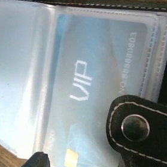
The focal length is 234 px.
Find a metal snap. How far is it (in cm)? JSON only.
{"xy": [135, 127], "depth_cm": 8.5}
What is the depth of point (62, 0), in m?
0.135
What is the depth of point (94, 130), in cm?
11.5
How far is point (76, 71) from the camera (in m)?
0.120
